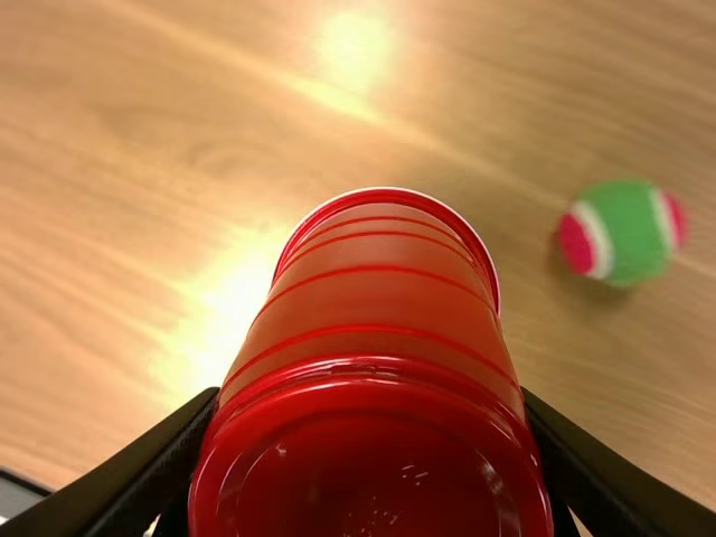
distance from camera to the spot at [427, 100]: 29.7 cm
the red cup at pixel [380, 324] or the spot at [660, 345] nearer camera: The red cup at pixel [380, 324]
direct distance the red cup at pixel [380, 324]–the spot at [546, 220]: 26.5 cm
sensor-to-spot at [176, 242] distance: 30.6 cm
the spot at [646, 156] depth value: 29.6 cm
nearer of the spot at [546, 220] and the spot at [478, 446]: The spot at [478, 446]
